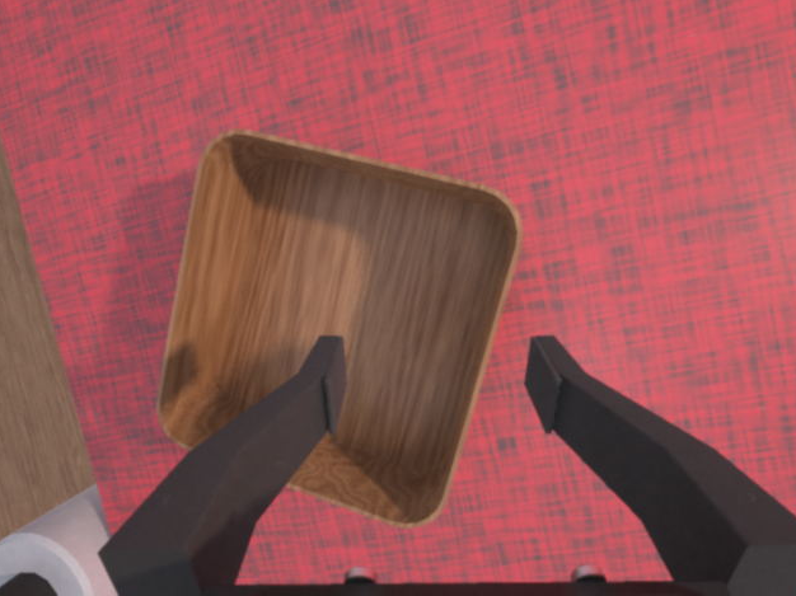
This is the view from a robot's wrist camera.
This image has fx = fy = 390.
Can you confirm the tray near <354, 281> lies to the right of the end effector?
no
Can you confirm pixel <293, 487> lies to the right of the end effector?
no
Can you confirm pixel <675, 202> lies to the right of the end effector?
yes
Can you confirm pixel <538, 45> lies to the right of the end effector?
yes
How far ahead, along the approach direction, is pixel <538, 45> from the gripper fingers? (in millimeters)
Around 110 mm to go.
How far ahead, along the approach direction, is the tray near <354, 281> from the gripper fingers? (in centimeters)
Around 8.6 cm forward.
